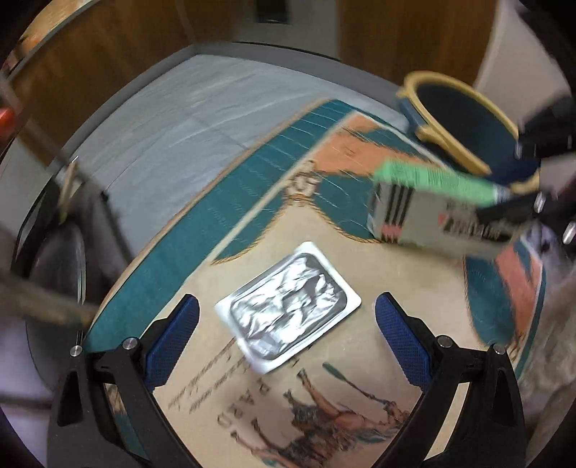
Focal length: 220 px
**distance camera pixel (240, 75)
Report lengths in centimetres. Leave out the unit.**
75.2

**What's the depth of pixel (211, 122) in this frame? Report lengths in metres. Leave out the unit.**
0.627

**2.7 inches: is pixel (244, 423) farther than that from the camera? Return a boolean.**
true

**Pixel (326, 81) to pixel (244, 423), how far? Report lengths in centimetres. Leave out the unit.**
91.7

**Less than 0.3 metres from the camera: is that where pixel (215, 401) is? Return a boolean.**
true

